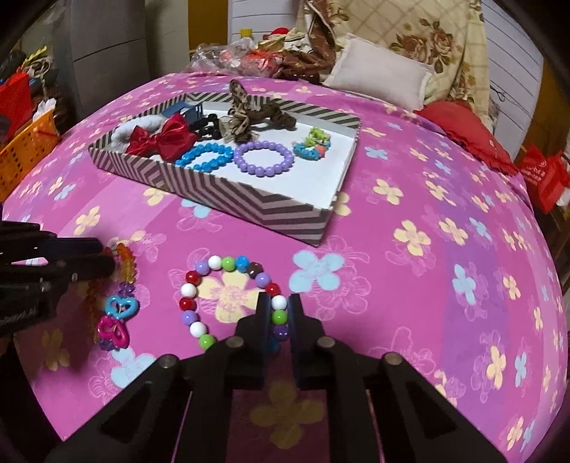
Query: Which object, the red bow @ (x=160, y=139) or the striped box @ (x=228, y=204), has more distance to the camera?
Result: The red bow is further away.
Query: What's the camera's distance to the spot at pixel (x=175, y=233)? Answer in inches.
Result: Approximately 6.3 inches.
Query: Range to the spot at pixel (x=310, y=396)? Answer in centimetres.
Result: 9.6 centimetres.
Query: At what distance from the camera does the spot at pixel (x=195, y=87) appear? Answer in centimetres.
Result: That's 51.6 centimetres.
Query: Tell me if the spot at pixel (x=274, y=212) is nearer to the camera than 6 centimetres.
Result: no
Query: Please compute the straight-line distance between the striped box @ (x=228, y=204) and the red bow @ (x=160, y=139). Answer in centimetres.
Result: It's about 16.2 centimetres.
